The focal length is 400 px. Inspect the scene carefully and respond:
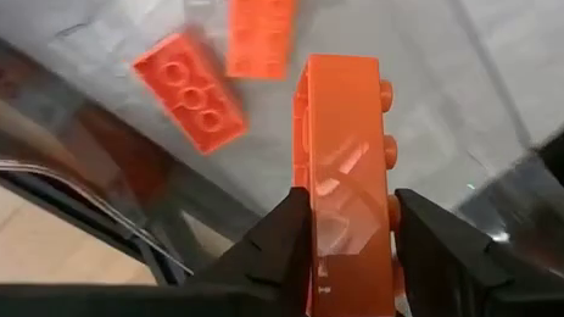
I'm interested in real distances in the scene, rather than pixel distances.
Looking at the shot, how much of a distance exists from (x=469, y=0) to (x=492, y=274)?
0.21 meters

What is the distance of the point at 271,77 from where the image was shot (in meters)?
0.21

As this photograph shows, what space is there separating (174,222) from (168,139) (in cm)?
5.4

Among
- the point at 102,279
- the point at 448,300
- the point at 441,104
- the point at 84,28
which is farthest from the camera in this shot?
the point at 102,279

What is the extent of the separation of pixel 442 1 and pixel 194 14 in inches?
5.64

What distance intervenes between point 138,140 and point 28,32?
0.268 ft

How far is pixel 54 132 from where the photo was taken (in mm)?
221

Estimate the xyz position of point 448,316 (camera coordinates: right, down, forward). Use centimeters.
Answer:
(2.8, 2.6, 6.5)

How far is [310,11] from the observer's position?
0.22m

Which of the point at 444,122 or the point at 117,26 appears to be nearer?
the point at 117,26

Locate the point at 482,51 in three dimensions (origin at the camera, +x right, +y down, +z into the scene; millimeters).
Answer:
(127, -67, 239)

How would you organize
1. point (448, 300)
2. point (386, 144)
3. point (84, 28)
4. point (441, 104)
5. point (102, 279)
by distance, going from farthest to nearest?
point (102, 279) → point (441, 104) → point (84, 28) → point (386, 144) → point (448, 300)

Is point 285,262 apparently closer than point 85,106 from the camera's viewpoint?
Yes

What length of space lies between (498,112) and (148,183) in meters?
0.23

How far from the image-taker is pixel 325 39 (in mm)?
230

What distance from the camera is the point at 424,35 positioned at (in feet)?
0.76

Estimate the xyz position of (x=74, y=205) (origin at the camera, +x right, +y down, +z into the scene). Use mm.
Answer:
(-130, 29, 256)

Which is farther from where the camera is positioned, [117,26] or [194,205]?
[194,205]

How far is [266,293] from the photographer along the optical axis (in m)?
0.06

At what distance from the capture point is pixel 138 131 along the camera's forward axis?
25.1 centimetres

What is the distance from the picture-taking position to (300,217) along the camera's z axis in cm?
8.5

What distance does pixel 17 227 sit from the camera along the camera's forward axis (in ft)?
0.93

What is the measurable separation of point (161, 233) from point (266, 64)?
0.10m
